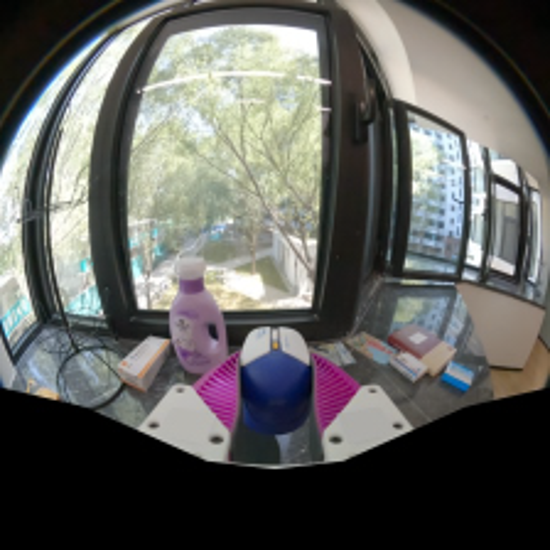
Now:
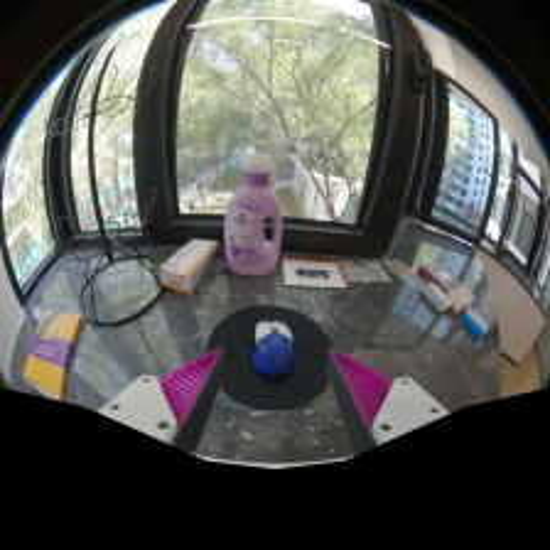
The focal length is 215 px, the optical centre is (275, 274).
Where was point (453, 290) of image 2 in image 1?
[428, 353]
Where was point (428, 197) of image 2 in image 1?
[399, 249]
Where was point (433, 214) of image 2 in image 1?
[406, 266]
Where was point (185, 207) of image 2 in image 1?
[141, 302]
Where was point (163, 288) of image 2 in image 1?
[123, 383]
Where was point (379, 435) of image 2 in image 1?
on the gripper
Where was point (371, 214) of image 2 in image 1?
[325, 296]
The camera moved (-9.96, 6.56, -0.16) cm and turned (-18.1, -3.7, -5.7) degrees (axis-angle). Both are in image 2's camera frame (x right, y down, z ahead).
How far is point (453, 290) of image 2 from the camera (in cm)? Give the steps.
In image 1: (428, 353)
Lens distortion: too large to triangulate
Depth ≈ 49.4 cm
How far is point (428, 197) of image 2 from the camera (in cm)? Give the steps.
In image 1: (399, 249)
Lens distortion: too large to triangulate
Depth ≈ 97.3 cm
